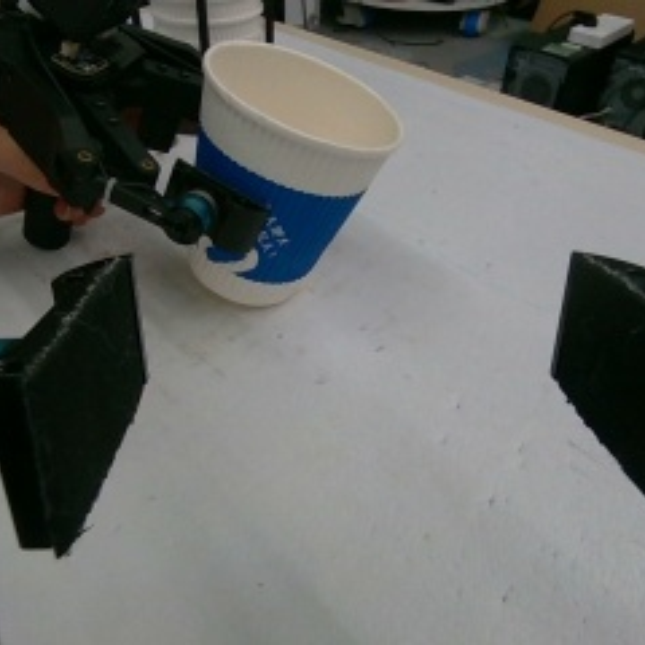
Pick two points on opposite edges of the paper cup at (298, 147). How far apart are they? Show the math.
Physical size ≈ 10.7 cm
Opposite edges: (285, 300), (307, 56)
Size in the image = √((307 - 285)² + (300 - 56)²) = 245 px
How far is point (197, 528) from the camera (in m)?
0.193
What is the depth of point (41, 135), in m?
0.210
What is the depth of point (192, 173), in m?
0.217
